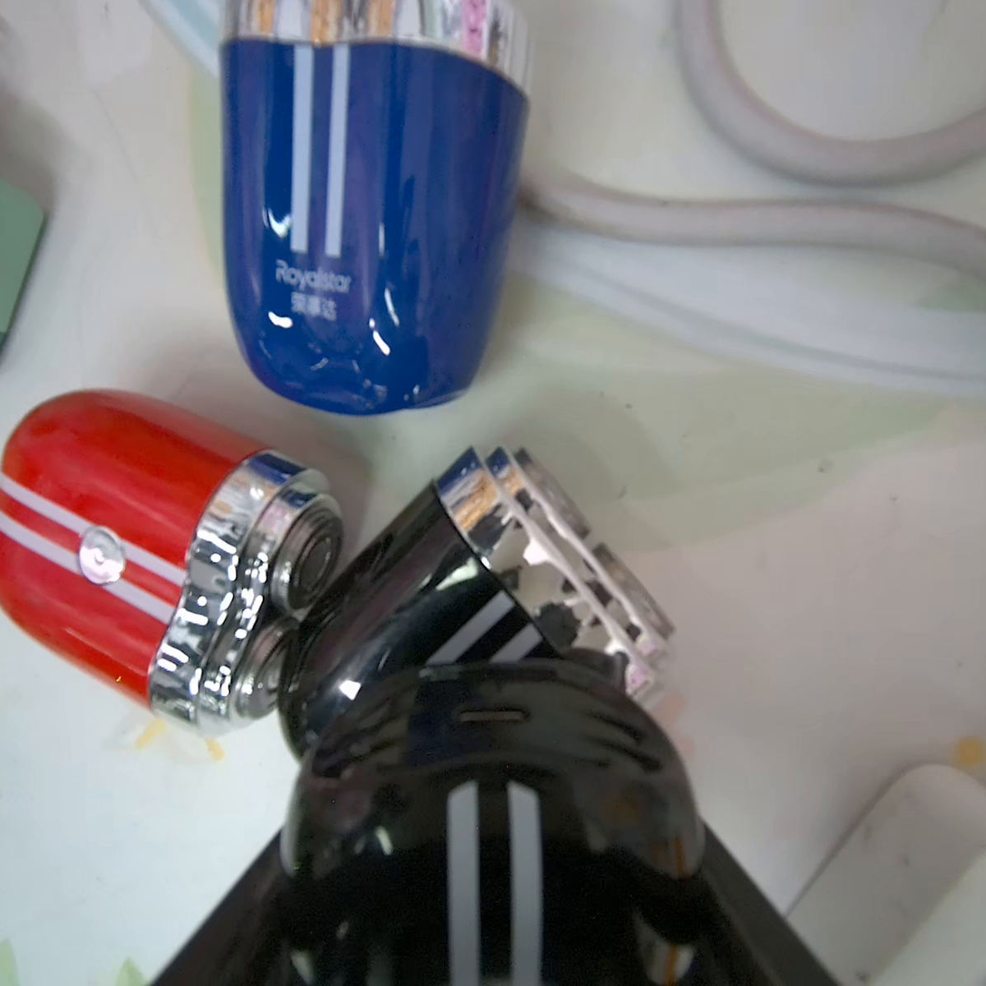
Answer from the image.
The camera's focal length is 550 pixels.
the black shaver at x=427, y=597 relative to the jaws, all three axes please
In cm, please. Roughly is fine. Say it as you would aloud.
left by one centimetre / up by three centimetres / forward by two centimetres
